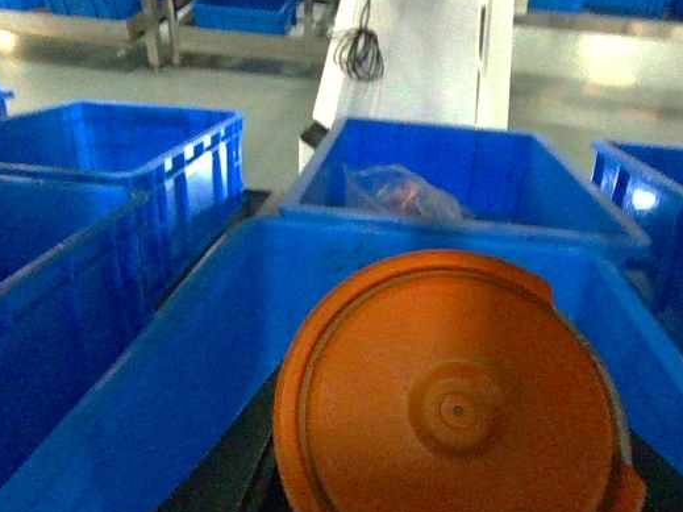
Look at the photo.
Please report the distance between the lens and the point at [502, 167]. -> 913mm
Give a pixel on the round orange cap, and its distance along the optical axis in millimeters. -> [454, 411], 64mm
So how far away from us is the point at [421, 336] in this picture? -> 66mm
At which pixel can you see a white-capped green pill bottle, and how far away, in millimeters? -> White-capped green pill bottle not found
